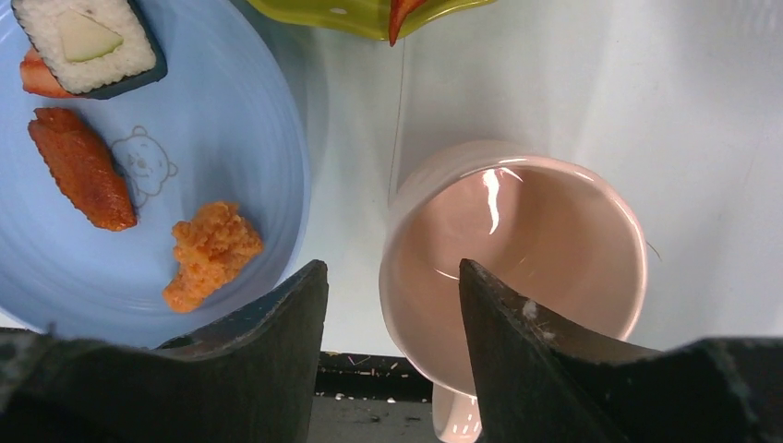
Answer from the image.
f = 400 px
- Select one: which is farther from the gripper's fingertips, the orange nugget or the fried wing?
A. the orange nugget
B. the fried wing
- B
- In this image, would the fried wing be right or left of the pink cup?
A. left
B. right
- A
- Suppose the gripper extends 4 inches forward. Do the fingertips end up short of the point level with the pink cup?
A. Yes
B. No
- B
